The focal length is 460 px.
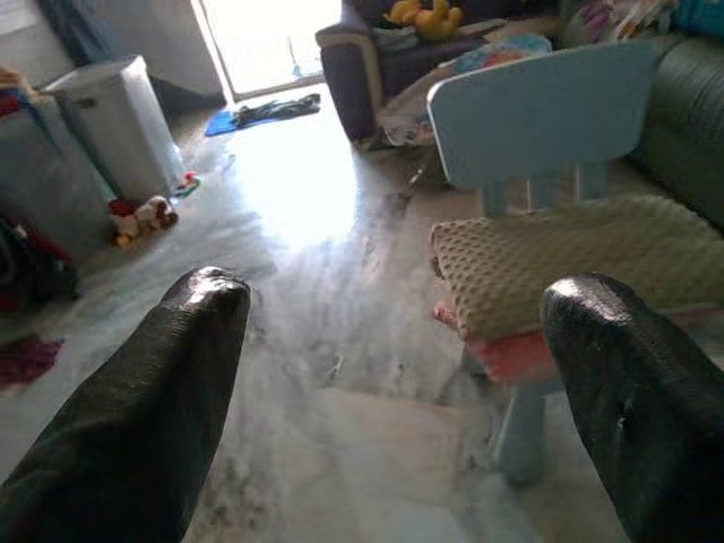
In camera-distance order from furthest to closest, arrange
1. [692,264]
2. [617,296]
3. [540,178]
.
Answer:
[540,178]
[692,264]
[617,296]

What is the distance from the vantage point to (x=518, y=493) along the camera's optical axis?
33.23 inches

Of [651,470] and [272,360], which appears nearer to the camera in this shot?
[651,470]

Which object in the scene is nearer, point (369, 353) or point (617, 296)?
point (617, 296)

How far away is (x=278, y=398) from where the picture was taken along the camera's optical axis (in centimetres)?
109.3

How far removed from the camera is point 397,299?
1.285 m

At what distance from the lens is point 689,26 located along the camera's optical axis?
48.44 inches

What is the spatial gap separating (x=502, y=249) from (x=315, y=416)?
579mm

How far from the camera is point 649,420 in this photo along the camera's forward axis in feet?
0.222

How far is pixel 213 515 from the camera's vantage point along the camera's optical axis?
0.903 metres

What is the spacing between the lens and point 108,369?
68 mm

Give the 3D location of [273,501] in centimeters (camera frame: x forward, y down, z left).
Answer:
(90.5, 45.2, 18.7)

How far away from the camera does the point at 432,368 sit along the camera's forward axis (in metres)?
1.081

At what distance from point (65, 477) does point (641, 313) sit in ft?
0.323

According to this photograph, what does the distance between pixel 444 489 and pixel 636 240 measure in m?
0.556

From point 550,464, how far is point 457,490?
18.4 cm

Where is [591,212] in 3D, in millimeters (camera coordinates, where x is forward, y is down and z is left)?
(777, -100, -376)

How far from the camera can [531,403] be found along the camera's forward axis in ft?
2.484

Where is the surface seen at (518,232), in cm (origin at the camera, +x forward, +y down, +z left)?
(76.2, -6.5, -24.8)

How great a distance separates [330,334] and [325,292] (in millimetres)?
173

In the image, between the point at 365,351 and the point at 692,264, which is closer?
the point at 692,264

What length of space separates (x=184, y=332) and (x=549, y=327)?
75 millimetres

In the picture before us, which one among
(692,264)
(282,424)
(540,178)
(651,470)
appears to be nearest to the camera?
(651,470)
